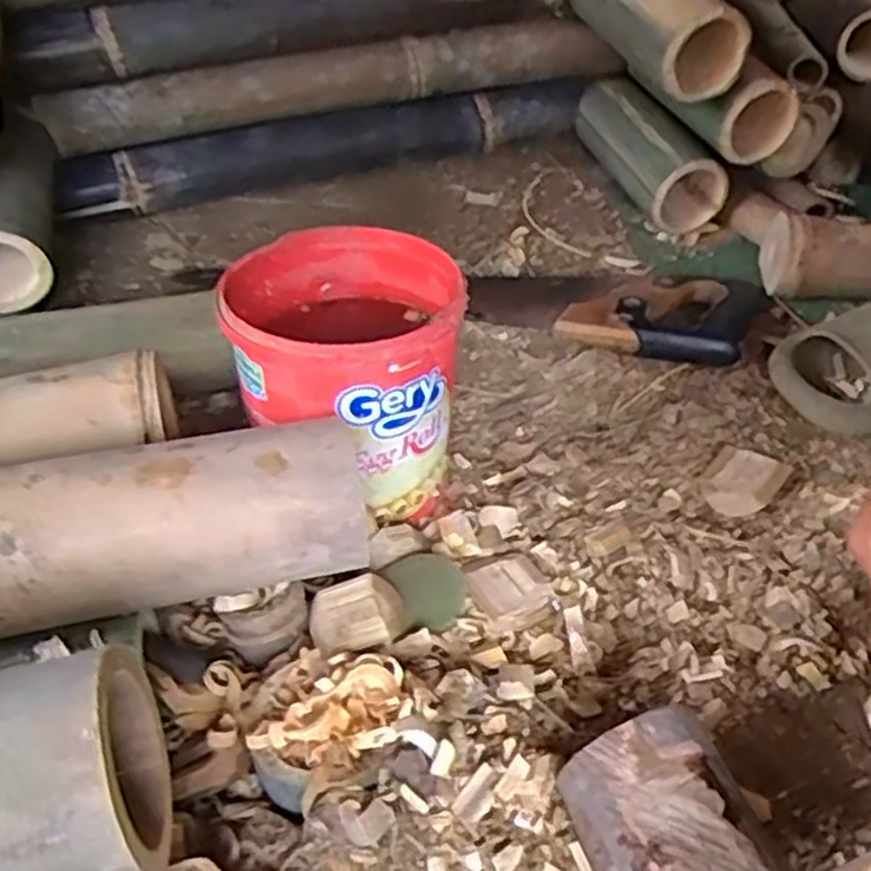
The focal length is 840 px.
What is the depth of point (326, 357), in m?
0.471
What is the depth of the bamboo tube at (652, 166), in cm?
83.5
